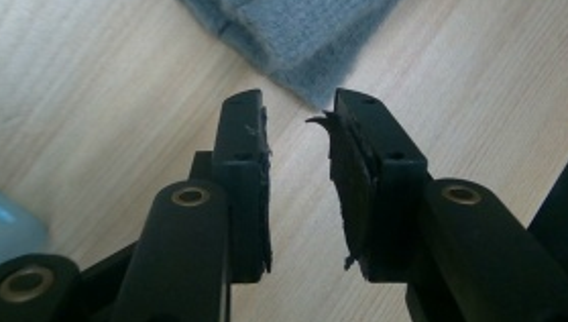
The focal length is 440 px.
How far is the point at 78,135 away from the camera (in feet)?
0.502

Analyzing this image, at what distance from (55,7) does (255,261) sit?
0.401ft

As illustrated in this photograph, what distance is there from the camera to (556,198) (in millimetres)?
204

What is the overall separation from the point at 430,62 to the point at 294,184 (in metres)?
0.077

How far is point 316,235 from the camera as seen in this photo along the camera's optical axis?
6.85 inches

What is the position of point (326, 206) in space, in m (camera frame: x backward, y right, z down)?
(-0.175, 0.017, 0.018)

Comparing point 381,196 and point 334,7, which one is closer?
point 381,196

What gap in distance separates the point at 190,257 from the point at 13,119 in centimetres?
12.0

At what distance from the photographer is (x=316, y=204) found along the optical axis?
174 mm

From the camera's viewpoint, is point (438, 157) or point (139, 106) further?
point (438, 157)

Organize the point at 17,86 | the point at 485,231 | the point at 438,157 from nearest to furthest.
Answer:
the point at 485,231, the point at 17,86, the point at 438,157

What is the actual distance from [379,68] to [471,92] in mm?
43

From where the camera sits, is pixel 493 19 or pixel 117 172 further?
pixel 493 19

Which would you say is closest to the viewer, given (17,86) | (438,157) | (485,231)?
(485,231)

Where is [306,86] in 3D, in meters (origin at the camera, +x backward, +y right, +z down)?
(-0.166, 0.008, -0.028)

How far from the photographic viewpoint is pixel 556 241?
8.12 inches

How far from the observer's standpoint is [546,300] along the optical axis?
5.6 centimetres

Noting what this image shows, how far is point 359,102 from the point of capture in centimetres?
10.5

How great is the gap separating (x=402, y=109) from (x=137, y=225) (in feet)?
0.368

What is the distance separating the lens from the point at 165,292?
0.186 ft

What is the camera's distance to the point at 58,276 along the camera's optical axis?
61 millimetres

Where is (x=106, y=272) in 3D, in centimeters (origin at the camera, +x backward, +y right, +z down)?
(-7.1, -2.8, 1.8)
